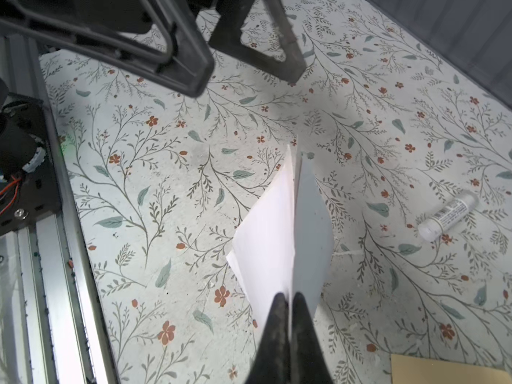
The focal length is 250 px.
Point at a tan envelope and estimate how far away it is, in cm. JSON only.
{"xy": [446, 374], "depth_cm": 26.6}
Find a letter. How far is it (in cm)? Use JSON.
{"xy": [274, 232], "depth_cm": 11.3}
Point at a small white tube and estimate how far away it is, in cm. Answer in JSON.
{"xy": [446, 216], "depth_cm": 33.1}
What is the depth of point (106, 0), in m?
0.114
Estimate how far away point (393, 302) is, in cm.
29.8
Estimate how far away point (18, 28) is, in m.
0.083
